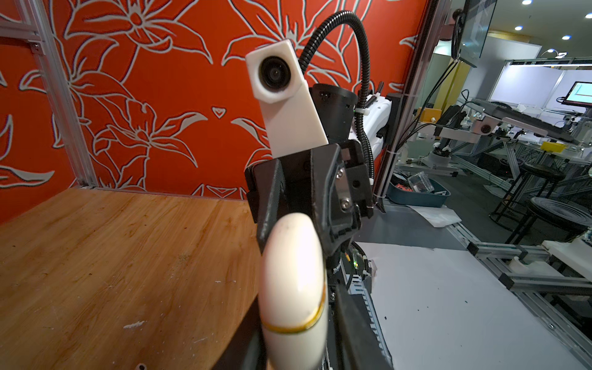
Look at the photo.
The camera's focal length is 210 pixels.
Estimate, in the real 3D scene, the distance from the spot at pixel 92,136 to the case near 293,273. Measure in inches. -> 35.8
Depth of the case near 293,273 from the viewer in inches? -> 2.9
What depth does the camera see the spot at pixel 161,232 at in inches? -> 20.8
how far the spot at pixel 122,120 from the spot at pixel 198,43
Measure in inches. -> 13.4
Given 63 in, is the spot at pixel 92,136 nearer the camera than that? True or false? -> True
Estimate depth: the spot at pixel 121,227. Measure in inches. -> 20.6
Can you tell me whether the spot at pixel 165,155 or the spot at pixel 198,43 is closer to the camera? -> spot at pixel 198,43
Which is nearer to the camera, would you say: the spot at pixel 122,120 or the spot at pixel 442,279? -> spot at pixel 442,279
